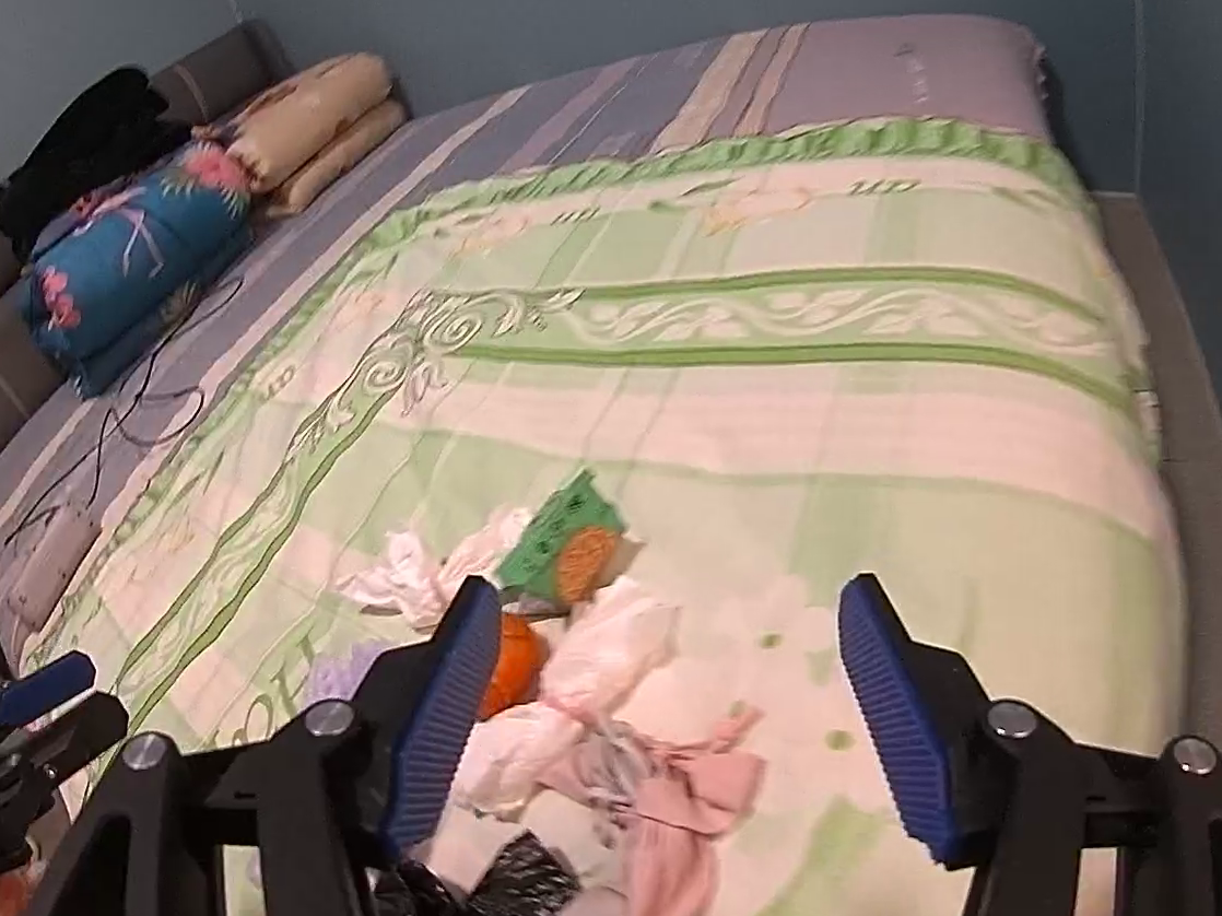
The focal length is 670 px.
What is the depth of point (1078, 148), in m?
1.323
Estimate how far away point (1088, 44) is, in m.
1.133
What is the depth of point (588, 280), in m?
0.633
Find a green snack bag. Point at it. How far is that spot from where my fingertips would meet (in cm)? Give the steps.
Where the fingertips would meet: at (680, 598), depth ≈ 12.9 cm
Green snack bag: at (561, 559), depth ≈ 35.2 cm
Ahead = object depth - fingertip depth = 35.2 - 12.9 = 22.3 cm
Right of the fingertips ≈ -6.2 cm
Down from the fingertips ≈ 4.2 cm
Distance = √(ahead² + right² + down²) = √(22.3² + (-6.2)² + 4.2²) = 23.5 cm
